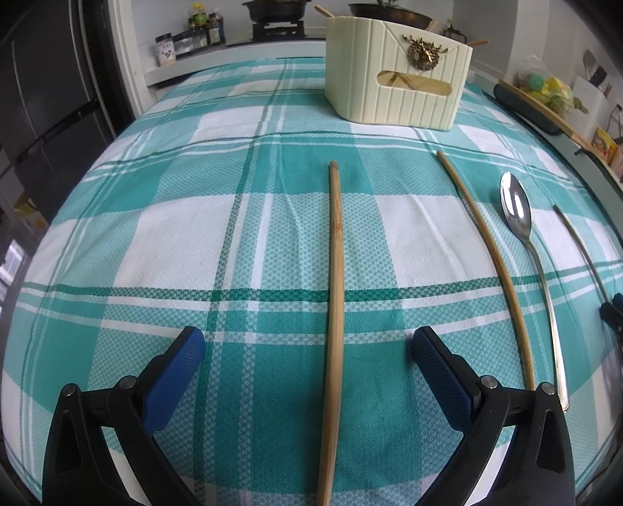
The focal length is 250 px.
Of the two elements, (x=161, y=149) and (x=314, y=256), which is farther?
(x=161, y=149)

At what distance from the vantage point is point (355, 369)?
9.8 cm

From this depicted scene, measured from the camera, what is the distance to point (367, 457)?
0.073 m

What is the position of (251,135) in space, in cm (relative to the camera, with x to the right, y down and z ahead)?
(-5.8, -11.6, 21.9)

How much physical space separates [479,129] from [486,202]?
205mm

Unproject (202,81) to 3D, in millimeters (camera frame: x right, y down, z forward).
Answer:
(-245, -396, 421)

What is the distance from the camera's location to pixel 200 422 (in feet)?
0.263

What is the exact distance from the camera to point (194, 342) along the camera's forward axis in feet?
0.304

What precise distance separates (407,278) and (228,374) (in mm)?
102

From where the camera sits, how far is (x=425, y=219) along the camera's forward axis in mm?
152

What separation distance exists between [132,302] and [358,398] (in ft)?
0.429

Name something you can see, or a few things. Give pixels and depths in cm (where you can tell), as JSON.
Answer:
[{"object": "metal spoon", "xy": [517, 207]}, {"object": "cream utensil holder", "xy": [393, 72], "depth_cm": 19.0}, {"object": "teal plaid cloth", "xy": [189, 235], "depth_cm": 14.3}, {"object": "dark fridge", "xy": [43, 96]}]

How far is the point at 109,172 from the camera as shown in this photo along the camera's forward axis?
7.97 inches

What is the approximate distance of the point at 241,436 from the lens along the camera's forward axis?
78 millimetres

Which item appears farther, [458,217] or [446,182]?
[446,182]

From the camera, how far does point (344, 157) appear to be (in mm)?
195

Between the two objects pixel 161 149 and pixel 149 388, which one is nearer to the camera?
pixel 149 388

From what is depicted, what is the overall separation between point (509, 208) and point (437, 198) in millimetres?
69
